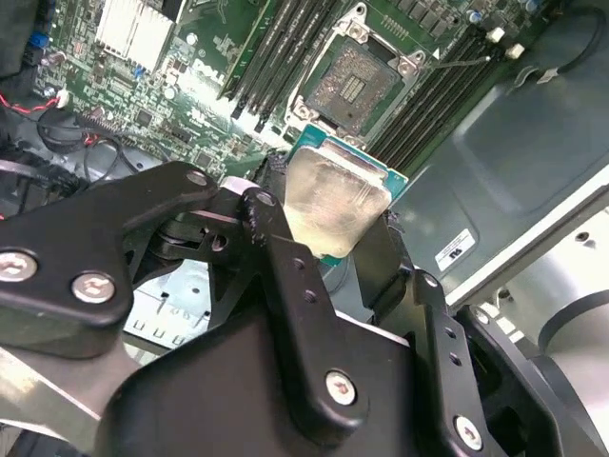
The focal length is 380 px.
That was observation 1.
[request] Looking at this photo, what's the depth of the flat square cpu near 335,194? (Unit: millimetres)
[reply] 143 mm
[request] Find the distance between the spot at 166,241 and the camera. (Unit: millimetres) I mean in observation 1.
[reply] 98 mm
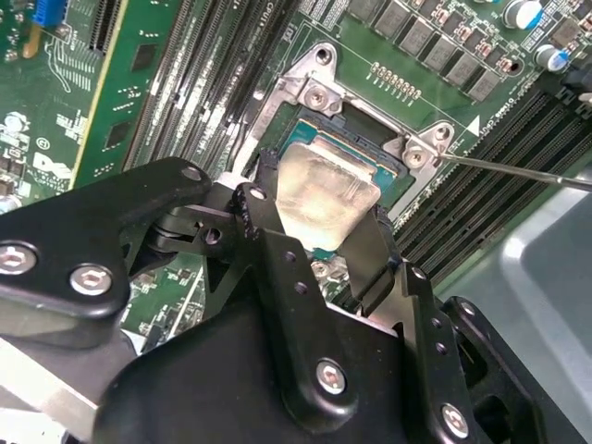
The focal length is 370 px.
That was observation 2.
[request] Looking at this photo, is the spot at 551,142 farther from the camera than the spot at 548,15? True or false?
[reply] true
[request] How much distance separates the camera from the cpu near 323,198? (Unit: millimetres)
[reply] 146 mm
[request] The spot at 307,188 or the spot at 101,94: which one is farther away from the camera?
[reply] the spot at 307,188
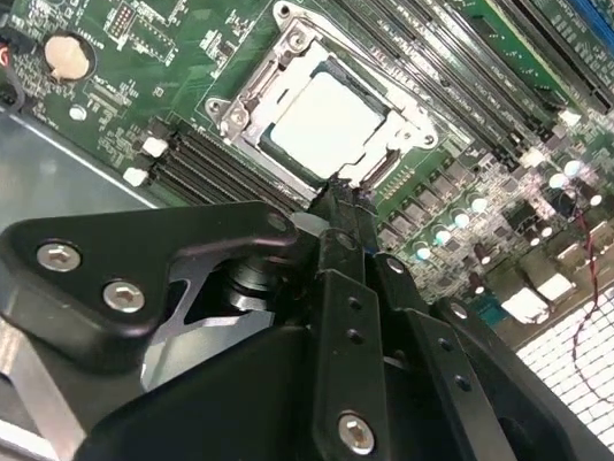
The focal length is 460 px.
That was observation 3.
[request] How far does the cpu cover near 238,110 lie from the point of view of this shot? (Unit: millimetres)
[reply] 221 mm
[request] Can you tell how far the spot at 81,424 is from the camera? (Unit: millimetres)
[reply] 60 mm
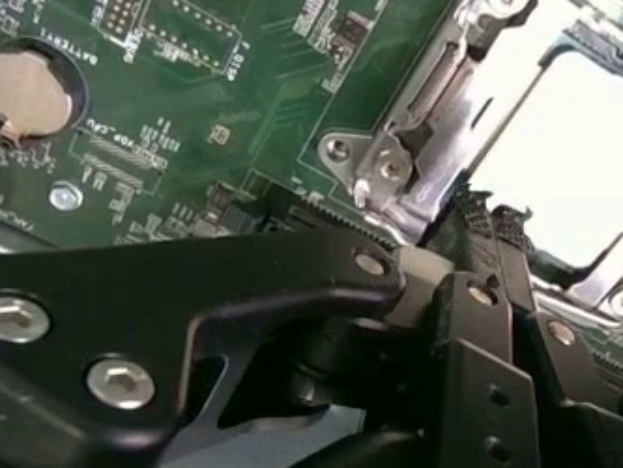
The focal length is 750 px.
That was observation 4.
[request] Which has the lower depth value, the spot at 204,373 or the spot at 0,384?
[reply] the spot at 0,384
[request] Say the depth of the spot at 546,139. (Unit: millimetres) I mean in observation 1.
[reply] 225 mm
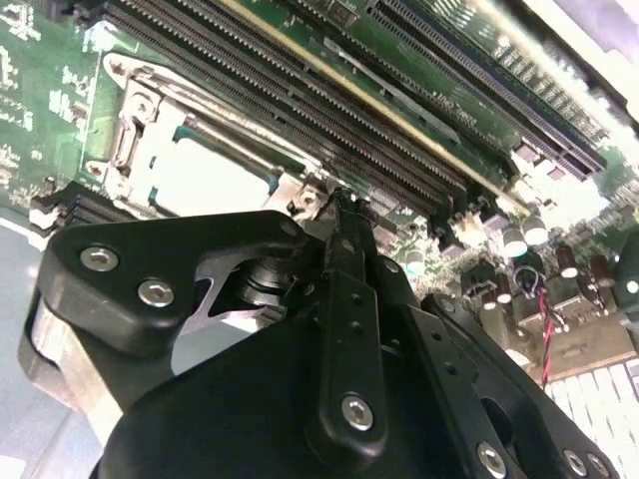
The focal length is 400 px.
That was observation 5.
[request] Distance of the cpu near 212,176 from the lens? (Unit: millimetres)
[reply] 154 mm
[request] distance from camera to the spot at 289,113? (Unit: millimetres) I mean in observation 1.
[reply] 307 mm
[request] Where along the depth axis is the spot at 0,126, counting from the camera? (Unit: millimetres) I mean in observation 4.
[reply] 184 mm
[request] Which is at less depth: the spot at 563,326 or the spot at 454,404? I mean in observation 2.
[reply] the spot at 454,404
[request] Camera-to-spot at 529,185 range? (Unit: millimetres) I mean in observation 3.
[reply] 244 mm
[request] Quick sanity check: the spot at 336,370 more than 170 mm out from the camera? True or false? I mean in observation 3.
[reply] false
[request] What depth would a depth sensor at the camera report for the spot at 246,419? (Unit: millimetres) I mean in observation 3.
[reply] 65 mm
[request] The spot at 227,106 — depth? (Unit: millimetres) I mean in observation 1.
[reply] 303 mm
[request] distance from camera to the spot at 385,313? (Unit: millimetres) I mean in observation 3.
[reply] 106 mm
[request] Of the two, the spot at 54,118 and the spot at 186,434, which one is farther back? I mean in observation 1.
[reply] the spot at 54,118
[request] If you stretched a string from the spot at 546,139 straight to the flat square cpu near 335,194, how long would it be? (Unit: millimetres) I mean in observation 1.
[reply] 163 mm
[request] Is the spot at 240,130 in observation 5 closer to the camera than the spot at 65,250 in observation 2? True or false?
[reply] false
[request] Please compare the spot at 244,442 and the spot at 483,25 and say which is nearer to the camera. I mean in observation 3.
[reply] the spot at 244,442
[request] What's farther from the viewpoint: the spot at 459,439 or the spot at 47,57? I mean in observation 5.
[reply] the spot at 47,57
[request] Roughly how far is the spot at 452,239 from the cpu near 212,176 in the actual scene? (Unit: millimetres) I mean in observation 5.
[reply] 94 mm
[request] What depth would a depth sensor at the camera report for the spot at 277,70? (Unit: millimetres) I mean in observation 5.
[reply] 124 mm
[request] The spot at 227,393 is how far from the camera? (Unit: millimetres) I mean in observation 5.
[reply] 63 mm
